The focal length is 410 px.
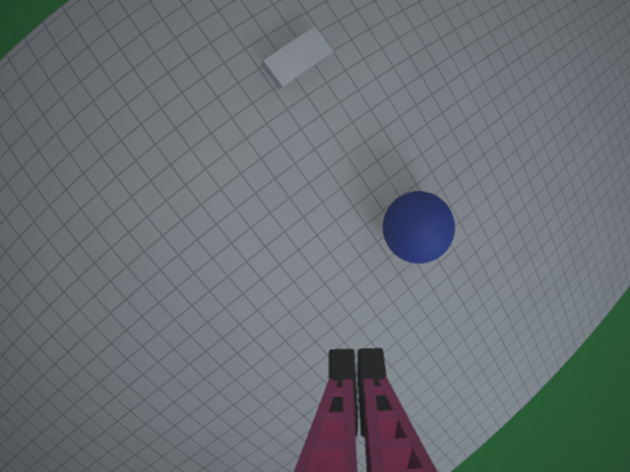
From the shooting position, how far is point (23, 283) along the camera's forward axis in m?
0.263

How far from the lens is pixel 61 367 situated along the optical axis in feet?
0.928

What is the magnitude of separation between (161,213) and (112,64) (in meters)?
0.116

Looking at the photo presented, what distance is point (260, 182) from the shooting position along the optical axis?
298mm

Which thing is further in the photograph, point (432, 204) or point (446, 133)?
point (446, 133)

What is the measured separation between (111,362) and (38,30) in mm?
263

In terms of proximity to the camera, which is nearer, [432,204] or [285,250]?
[432,204]

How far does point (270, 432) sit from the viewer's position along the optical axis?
0.346 meters

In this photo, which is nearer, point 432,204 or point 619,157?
point 432,204

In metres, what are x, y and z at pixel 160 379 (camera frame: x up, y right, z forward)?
(-0.117, -0.129, 0.308)

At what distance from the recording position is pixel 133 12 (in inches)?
9.65

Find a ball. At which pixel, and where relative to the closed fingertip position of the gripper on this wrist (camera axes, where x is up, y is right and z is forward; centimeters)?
(418, 227), offset (4.2, 6.2, 16.8)

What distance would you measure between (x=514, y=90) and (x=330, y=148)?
0.634 feet

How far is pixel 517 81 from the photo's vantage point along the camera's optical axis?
337 mm

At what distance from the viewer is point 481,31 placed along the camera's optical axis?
0.317 meters

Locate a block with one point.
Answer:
(296, 57)

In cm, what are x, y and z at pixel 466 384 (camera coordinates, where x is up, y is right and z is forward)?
(-16.1, 16.0, 39.8)

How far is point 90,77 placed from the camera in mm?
248

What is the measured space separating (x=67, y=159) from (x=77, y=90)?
0.163ft
